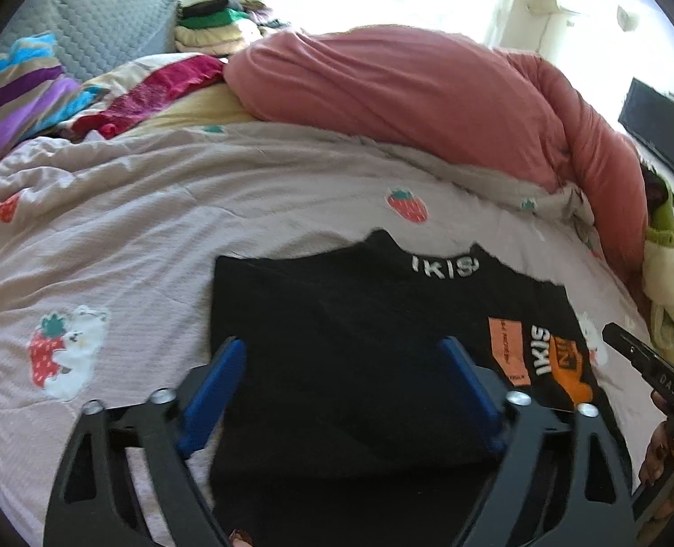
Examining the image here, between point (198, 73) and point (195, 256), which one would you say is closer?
point (195, 256)

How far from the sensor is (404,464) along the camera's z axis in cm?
12.6

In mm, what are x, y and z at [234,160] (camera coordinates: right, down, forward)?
(-128, -141, 307)

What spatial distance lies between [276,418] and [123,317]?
0.485ft

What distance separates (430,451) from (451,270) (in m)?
0.19

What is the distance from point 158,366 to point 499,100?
572 mm

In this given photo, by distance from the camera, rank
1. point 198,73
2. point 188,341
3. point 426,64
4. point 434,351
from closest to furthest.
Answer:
point 188,341, point 434,351, point 426,64, point 198,73

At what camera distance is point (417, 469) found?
0.417 ft

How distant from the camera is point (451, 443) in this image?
0.464ft

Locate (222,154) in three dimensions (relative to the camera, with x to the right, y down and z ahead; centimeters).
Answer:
(-14.3, -14.8, 30.1)

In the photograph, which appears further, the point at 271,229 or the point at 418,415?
the point at 271,229

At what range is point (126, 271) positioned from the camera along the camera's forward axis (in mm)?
197

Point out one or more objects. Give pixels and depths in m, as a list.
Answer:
- black shirt [340,343]: 0.185 m
- bulky salmon duvet [430,106]: 0.366 m
- pale pink quilt [161,235]: 0.231 m

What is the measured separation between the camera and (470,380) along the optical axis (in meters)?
0.08

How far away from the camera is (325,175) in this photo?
1.173 ft

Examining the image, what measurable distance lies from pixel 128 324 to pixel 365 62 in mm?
474

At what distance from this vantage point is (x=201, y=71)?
59.3cm

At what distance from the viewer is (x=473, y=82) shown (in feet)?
1.10
